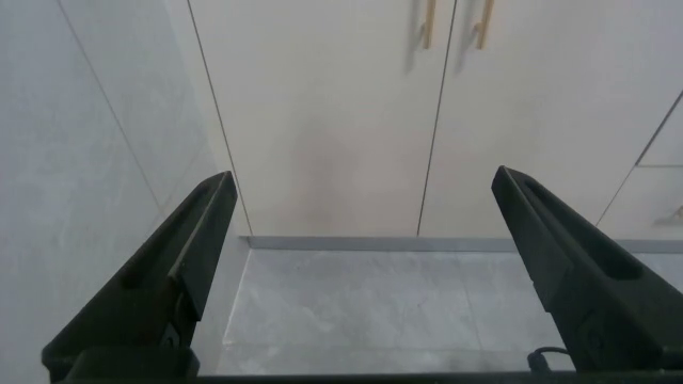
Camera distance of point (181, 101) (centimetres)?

Point (181, 101) sits about 55.4 cm away.

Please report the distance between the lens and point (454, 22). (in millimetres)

Depth: 514 mm.

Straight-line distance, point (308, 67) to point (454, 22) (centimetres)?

Approximately 23.4 cm.

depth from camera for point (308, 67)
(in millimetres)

About 560 mm.

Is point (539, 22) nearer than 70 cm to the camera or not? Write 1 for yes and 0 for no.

1

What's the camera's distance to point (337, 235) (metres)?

0.807 m or so.

